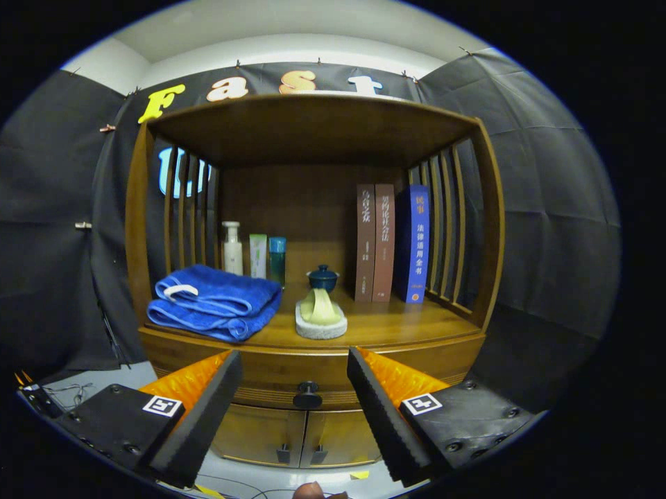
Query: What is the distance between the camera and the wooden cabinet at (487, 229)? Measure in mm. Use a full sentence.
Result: The estimated depth of the wooden cabinet at (487, 229) from the camera is 287 millimetres.
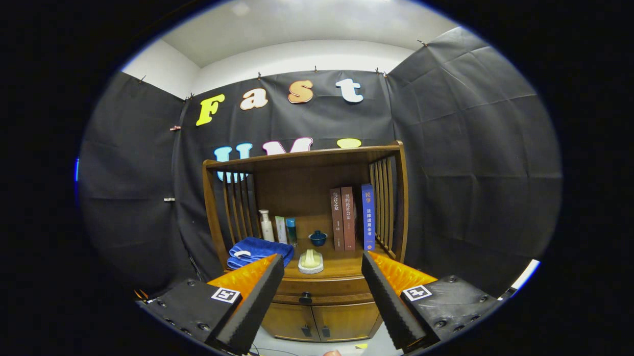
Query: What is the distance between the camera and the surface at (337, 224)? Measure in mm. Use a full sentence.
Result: The estimated depth of the surface at (337, 224) from the camera is 562 millimetres.
